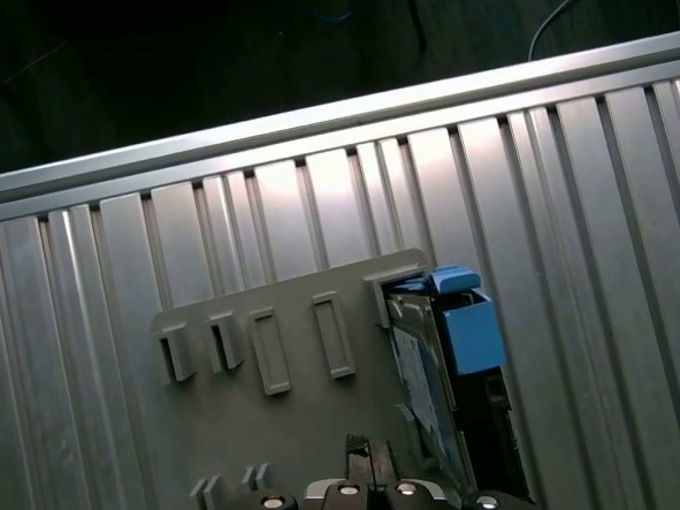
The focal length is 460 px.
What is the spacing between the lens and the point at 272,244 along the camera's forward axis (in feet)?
1.116

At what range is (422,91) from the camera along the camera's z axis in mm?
351

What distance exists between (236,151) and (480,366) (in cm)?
24.7

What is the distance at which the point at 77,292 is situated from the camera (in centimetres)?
33.5

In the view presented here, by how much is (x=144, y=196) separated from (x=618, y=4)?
1419mm

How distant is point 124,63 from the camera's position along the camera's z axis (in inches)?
47.01

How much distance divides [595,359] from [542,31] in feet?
3.834

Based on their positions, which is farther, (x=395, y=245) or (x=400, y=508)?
(x=395, y=245)

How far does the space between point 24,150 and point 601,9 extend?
1.582m

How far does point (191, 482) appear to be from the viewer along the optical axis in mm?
323

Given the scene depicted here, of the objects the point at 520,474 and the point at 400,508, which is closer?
the point at 400,508

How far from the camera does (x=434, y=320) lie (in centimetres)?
18.7

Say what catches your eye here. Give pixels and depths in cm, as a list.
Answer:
- grey holder (292, 428): 32.5 cm

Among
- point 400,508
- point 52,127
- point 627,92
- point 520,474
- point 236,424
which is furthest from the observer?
point 52,127

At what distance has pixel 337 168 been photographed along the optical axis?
13.63 inches

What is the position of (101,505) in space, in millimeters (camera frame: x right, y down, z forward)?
(-173, 182, 324)

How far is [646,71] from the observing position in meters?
0.355

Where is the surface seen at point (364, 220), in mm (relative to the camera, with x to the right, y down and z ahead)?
(18, -26, 344)
